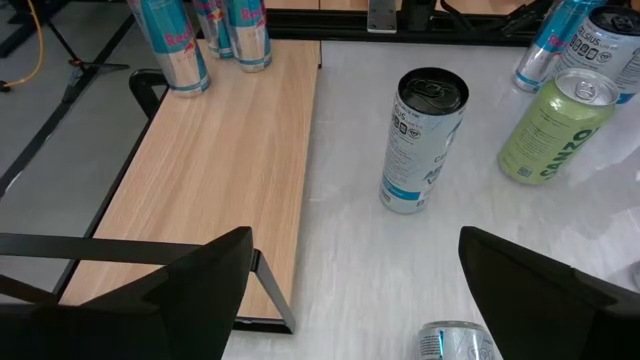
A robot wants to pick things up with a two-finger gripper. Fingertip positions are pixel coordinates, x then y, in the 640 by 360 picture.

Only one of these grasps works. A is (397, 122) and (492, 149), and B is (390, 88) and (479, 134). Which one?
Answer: B

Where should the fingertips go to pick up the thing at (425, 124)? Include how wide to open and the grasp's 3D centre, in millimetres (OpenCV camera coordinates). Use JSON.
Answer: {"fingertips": [[380, 106], [471, 129]], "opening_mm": 77, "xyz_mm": [86, -56, 274]}

